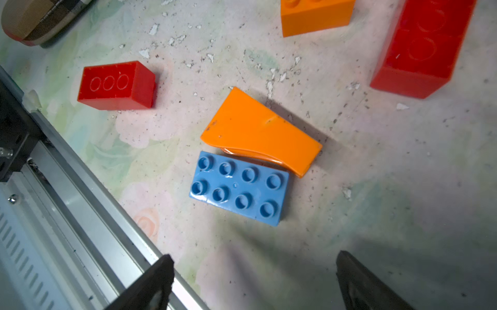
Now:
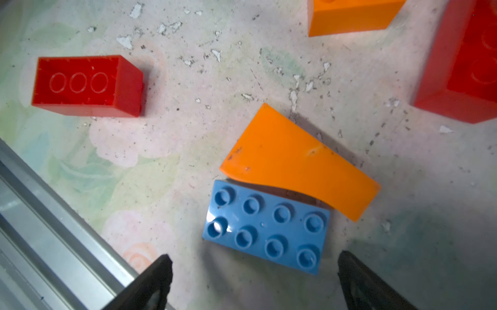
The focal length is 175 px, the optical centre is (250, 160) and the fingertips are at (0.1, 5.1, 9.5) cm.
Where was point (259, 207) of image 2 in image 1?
[231, 170]
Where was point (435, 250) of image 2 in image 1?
[392, 214]
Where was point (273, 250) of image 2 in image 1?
[240, 204]
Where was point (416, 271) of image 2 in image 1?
[374, 234]
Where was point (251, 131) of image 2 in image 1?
[224, 108]
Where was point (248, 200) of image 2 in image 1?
[223, 164]
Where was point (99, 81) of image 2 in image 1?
[122, 81]
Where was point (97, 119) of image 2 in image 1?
[122, 112]
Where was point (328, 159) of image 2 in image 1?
[281, 126]
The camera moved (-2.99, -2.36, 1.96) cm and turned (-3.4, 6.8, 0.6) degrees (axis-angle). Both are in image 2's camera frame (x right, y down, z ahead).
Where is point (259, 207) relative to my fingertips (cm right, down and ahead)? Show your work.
In image 1: (231, 170)
Lens distortion: small
Without the rotation = (231, 170) rotated by (3.4, -6.8, -0.6) degrees = (210, 160)
Parallax in x = 210 - 259 = -49 px
Pixels from centre = 210 - 250 = -40 px
Depth = (focal length × move right - pixels from centre × move ahead) / parallax = (175 × (-2.99) - (-40) × 1.96) / (-49) = (-523.25 - (-78.4)) / (-49) = -444.85 / (-49) = 9.1 cm
Right of the camera ≈ 0.4 cm
Down from the camera ≈ 2.3 cm
From the fingertips = (right, down, depth) - fingertips = (0.4, 2.3, 9.1) - (0.1, 5.1, 9.5) = (0.3, -2.8, -0.4) cm
Between the fingers? no
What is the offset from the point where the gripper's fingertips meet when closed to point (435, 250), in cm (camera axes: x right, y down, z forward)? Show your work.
In image 1: (392, 214)
Lens distortion: small
Without the rotation = (392, 214) rotated by (3.4, -6.8, -0.6) degrees = (359, 198)
Parallax in x = 359 - 435 = -76 px
Pixels from centre = 359 - 250 = 109 px
Depth = (focal length × move right - pixels from centre × move ahead) / parallax = (175 × (-2.99) - 109 × 1.96) / (-76) = (-523.25 - 213.64) / (-76) = -736.89 / (-76) = 9.7 cm
Right of the camera ≈ 10.3 cm
Down from the camera ≈ 4.7 cm
From the fingertips = (right, down, depth) - fingertips = (10.3, 4.7, 9.7) - (0.1, 5.1, 9.5) = (10.2, -0.4, 0.2) cm
Between the fingers? no
